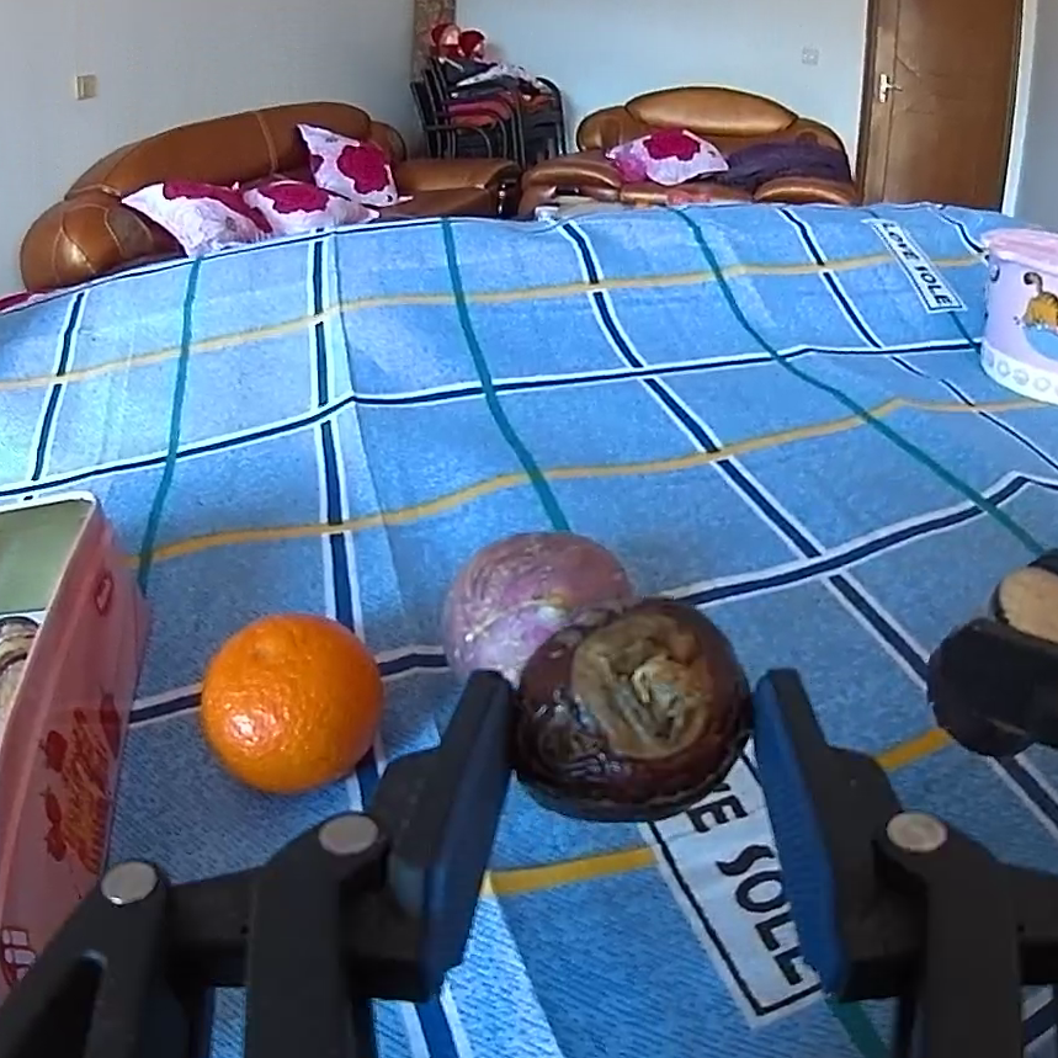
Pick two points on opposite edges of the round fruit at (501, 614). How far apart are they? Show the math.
True span ≈ 4.6 cm
Edges: (446, 655), (598, 543)
Span in pixels = sqrt((598 - 446)^2 + (655 - 543)^2) = 189 px
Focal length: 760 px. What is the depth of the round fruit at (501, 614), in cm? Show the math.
Distance from the camera = focal length * true span / span in pixels = 760 * 4.6 / 189 = 18.5 cm
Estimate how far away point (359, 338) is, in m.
0.357
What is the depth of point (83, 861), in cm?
12.7
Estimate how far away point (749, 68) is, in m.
3.655
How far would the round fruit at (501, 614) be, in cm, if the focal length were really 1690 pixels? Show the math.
Distance from the camera = focal length * true span / span in pixels = 1690 * 4.6 / 189 = 41.1 cm
